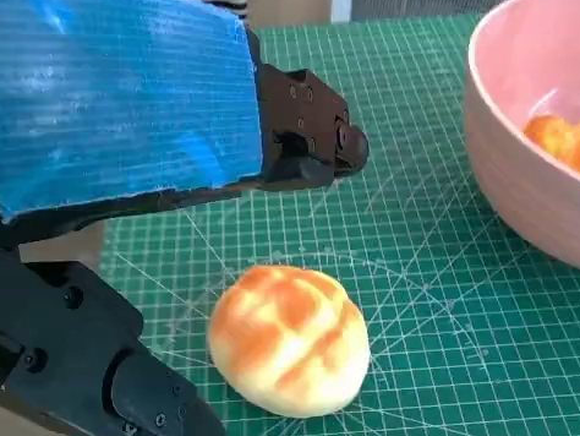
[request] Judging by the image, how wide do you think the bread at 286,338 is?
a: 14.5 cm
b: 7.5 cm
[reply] b: 7.5 cm
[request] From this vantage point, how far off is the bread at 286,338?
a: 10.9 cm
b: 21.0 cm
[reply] b: 21.0 cm
